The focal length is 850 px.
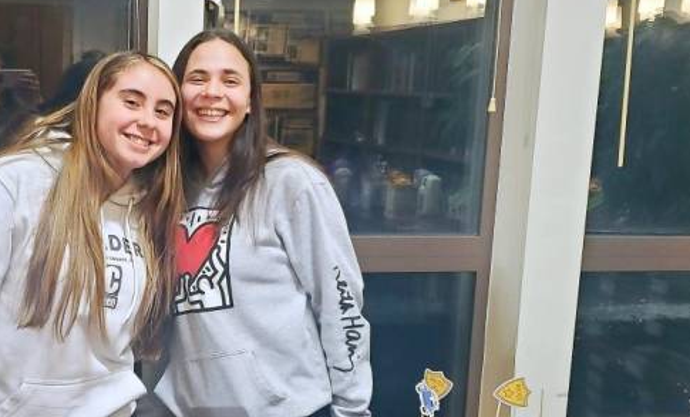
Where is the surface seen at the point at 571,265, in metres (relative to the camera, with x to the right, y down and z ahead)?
(0.63, 0.16, 2.39)

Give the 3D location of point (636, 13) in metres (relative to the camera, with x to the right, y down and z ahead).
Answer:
(0.82, -0.55, 2.44)

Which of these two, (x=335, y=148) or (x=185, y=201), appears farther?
(x=335, y=148)

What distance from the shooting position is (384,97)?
2385 mm

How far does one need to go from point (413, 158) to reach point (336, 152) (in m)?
0.23

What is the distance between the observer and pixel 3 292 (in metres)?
1.49

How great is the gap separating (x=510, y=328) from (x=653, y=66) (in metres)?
0.86

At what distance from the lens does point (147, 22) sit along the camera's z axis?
212cm

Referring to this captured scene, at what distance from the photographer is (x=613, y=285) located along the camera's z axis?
102 inches

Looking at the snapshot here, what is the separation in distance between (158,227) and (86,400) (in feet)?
1.17

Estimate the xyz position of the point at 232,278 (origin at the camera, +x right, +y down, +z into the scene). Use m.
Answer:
(-0.22, 0.14, 1.67)

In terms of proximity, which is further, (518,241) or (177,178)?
(518,241)

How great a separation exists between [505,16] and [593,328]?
3.21ft

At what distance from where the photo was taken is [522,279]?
7.72ft

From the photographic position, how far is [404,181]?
7.99ft

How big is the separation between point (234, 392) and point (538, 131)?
3.74 feet

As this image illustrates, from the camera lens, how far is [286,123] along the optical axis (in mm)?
2312

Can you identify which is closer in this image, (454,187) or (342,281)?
(342,281)

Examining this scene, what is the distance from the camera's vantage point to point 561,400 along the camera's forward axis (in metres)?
2.45

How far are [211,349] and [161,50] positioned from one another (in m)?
0.78

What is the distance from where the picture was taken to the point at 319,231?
1.69m
